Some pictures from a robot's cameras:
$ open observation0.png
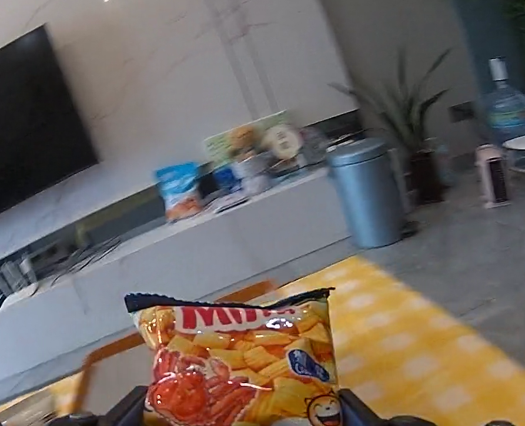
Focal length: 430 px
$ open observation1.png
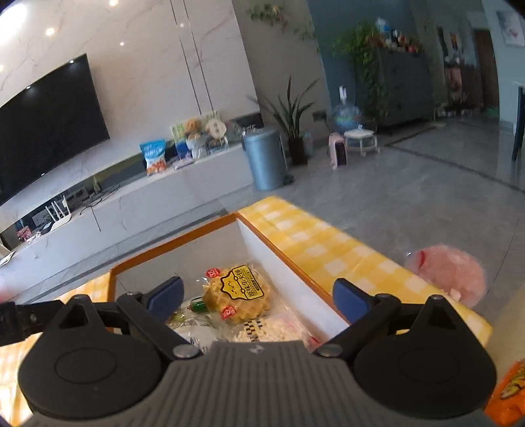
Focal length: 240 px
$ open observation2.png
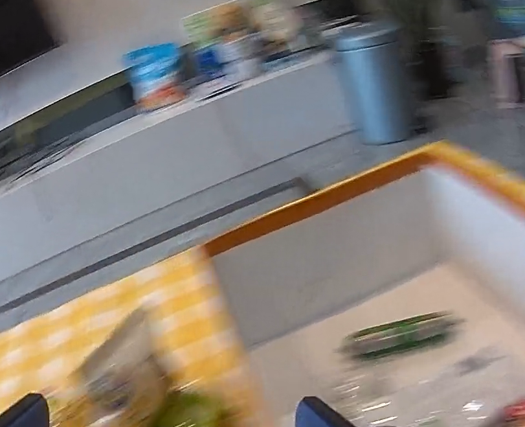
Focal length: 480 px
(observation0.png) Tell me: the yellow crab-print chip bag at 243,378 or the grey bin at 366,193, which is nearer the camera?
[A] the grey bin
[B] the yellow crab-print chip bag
B
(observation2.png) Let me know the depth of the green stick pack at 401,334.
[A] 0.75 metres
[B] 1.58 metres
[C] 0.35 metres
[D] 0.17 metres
C
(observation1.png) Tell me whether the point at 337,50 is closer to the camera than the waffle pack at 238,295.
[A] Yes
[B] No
B
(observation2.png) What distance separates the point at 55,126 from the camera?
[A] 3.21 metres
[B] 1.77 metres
B
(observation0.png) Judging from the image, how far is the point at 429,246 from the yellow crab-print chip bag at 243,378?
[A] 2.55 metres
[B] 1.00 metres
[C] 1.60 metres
C
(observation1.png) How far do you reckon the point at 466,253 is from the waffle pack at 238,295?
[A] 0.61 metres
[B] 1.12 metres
A
